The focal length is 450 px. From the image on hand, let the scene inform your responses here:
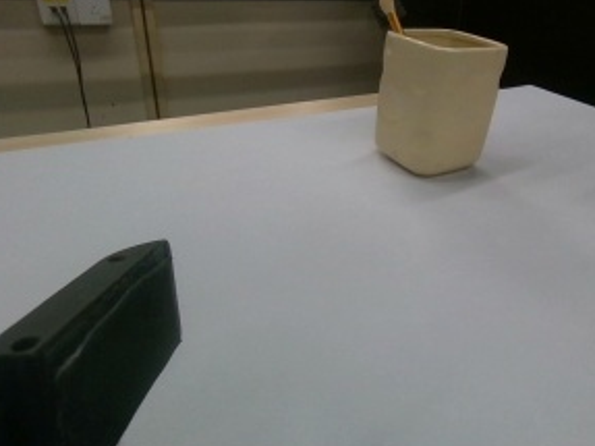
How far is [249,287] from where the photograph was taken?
0.867ft

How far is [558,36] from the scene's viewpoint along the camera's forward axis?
107.2 centimetres

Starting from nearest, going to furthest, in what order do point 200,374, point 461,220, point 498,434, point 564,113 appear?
point 498,434 < point 200,374 < point 461,220 < point 564,113

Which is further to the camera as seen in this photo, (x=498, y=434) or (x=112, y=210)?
(x=112, y=210)

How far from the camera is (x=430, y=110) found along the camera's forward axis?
0.354 meters

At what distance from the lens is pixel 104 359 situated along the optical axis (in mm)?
67

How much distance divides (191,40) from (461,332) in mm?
1485

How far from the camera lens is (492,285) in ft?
0.875

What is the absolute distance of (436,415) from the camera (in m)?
0.192

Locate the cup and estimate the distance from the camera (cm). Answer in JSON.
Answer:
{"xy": [438, 100], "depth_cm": 34.8}

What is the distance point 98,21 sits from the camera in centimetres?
133.1

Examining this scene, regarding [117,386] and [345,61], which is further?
[345,61]

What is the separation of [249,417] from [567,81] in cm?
120.6

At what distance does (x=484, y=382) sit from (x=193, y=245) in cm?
19.0

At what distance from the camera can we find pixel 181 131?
45.8cm

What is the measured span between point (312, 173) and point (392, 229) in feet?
0.334

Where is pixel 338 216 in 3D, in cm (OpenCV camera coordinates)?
(3.1, -0.5, 33.2)

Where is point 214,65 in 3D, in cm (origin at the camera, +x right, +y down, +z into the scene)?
(-27.8, -53.6, 157.1)
